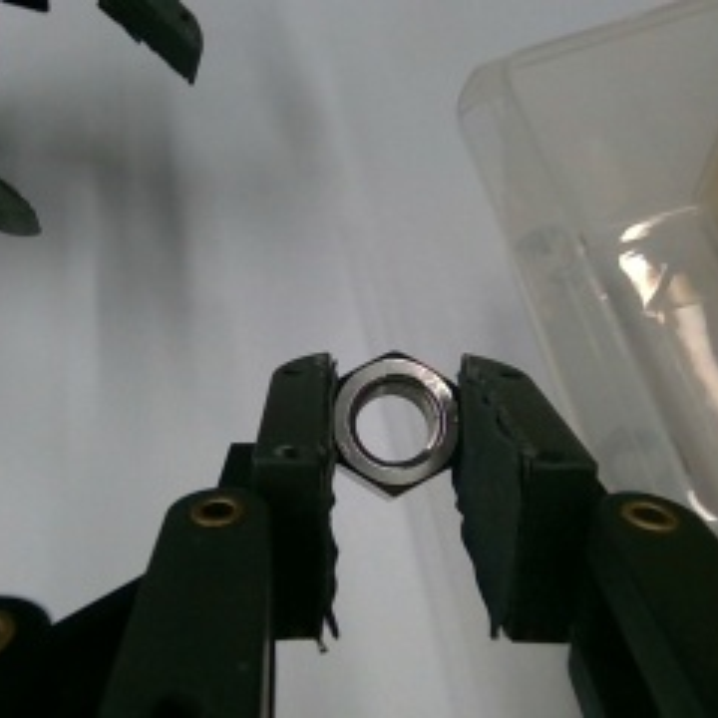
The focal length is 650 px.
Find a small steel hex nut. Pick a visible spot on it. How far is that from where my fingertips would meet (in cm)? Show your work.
Where the fingertips would meet: pixel (382, 396), depth ≈ 11.2 cm
Small steel hex nut: pixel (390, 375), depth ≈ 9.4 cm
Ahead = object depth − fingertip depth = 9.4 − 11.2 = -1.8 cm
Right of the fingertips ≈ 0.0 cm
Down from the fingertips ≈ -0.4 cm
Total distance = √(ahead² + right² + down²) = √((-1.8)² + 0.0² + (-0.4)²) = 1.8 cm
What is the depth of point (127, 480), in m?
0.242
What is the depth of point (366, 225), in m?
0.274
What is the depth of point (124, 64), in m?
0.349
